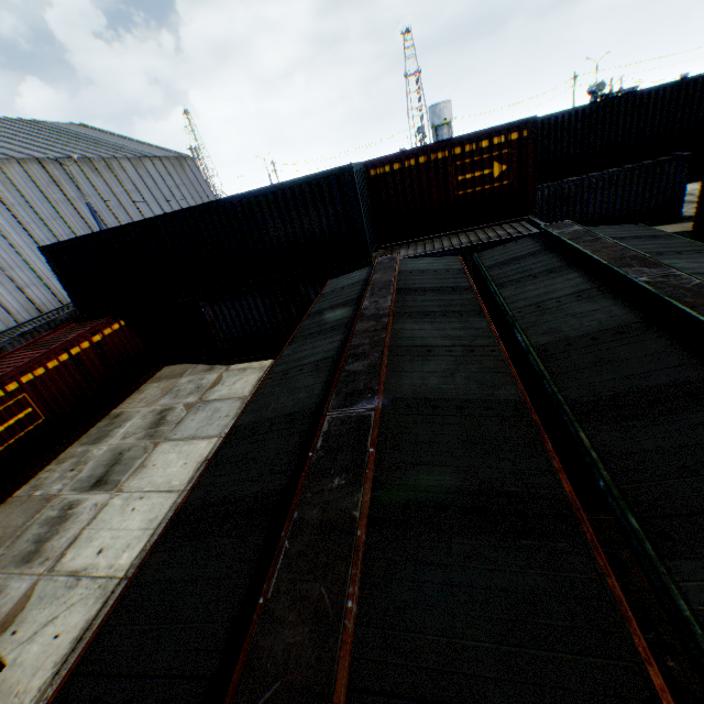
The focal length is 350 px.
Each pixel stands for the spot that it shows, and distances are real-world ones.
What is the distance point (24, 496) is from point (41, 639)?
17.7ft

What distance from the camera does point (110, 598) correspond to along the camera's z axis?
6.50m

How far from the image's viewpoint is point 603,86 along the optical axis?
28.6 m

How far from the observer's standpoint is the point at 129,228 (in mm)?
12305

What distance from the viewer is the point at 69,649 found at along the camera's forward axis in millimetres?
5859

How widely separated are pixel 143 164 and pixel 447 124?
175 ft

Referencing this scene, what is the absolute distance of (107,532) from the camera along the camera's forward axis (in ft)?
26.1

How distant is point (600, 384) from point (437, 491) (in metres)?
1.96

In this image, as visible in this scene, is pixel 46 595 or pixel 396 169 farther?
pixel 396 169

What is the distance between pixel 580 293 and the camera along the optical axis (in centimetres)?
483

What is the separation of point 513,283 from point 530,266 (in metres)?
0.66

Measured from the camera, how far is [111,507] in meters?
8.66

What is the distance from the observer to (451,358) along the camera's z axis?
421 cm

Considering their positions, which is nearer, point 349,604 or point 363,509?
point 349,604

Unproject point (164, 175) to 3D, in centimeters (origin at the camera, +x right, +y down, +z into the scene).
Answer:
(-1863, -1754, 3497)

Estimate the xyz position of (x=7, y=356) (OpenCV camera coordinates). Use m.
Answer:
(-12.13, 0.17, 12.38)

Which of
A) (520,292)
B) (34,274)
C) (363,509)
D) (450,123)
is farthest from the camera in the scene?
(450,123)

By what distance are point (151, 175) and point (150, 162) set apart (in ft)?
5.58

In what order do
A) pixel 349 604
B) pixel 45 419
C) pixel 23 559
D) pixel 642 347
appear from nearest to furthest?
pixel 349 604
pixel 642 347
pixel 23 559
pixel 45 419

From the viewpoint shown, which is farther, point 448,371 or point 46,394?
point 46,394

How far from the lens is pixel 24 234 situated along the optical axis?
21.6 m

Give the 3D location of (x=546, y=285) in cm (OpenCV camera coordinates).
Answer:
(298, -102, 541)

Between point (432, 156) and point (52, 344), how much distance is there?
48.9ft
